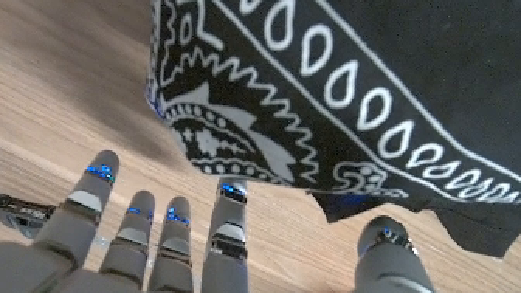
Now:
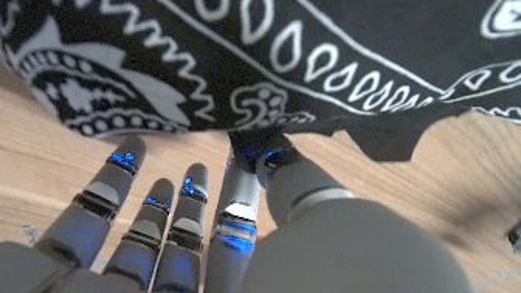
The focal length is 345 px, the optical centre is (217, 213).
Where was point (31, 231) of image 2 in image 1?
hidden
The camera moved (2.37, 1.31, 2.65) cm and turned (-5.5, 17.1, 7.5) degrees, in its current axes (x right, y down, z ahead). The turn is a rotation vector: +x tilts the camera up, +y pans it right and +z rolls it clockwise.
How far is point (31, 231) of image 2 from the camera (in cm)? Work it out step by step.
Same point in image 1: hidden, so can't triangulate
Estimated depth ≈ 31.2 cm
